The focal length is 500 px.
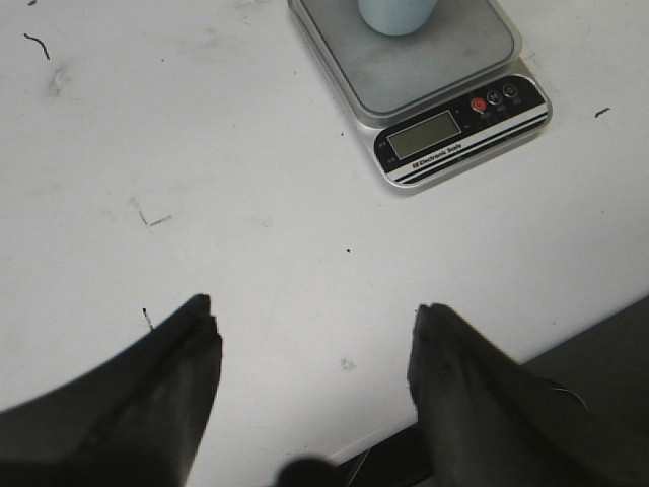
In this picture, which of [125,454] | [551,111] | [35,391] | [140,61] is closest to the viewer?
[125,454]

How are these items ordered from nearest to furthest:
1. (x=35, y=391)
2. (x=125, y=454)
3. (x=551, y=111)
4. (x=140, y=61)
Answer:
(x=125, y=454) < (x=35, y=391) < (x=551, y=111) < (x=140, y=61)

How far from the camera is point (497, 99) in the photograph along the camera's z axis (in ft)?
1.27

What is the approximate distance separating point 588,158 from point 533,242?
3.41 inches

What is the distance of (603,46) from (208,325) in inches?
17.66

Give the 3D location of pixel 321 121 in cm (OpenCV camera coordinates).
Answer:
(-0.3, -8.1, 40.3)

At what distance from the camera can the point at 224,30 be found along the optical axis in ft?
1.41

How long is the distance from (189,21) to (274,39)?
76mm

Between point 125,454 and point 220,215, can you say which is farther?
point 220,215

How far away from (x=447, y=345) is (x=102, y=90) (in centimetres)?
39.4

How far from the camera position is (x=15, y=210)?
0.38 metres

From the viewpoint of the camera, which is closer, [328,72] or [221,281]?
[221,281]

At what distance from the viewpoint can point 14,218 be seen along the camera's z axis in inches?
14.72

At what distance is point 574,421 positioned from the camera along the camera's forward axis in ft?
0.24

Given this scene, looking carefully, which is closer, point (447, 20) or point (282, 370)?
point (282, 370)

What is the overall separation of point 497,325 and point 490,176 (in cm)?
11.5

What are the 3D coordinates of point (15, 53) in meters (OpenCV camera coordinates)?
(-0.260, -0.140, 0.420)

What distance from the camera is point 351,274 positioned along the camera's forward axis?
0.36m

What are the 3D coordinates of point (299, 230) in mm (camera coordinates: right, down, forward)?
(-19, 7, 374)

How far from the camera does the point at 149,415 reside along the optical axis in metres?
0.08

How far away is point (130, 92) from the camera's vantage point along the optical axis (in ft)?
1.34

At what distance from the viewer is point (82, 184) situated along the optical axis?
384 mm

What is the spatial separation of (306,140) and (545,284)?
209mm
